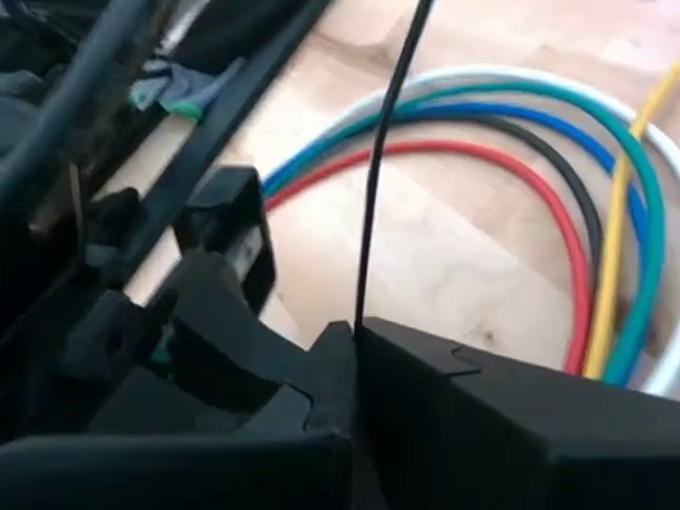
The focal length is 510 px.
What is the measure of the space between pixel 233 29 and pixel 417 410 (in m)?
0.424

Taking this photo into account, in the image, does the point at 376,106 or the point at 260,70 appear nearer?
the point at 376,106

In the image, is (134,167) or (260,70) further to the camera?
(134,167)

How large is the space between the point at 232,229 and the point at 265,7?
1.051ft

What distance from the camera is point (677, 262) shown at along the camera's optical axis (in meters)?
0.169

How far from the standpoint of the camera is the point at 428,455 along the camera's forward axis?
7.0cm

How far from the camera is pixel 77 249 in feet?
0.413

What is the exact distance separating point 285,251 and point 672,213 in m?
0.179

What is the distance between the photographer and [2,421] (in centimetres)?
11.8

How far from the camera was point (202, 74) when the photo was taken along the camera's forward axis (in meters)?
0.433

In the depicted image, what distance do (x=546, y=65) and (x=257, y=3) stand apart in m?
0.280

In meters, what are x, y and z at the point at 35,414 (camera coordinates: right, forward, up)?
(-0.072, 0.115, -0.038)

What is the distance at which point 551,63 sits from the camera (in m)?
0.241

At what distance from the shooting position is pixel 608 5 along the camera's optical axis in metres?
0.238

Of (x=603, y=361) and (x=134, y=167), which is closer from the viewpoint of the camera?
(x=603, y=361)

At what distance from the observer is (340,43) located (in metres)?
0.366

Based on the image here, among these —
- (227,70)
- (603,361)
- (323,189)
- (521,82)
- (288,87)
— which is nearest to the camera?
(603,361)

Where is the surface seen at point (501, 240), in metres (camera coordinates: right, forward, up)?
(0.065, 0.210, 0.006)

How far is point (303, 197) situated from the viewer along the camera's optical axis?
30.0cm

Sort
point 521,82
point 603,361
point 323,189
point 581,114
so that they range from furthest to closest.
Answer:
point 323,189 > point 521,82 > point 581,114 > point 603,361

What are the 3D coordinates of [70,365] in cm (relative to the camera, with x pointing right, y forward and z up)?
(-6.7, 12.2, -2.8)

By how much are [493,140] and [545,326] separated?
9.6 centimetres

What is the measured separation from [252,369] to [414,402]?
0.069 m
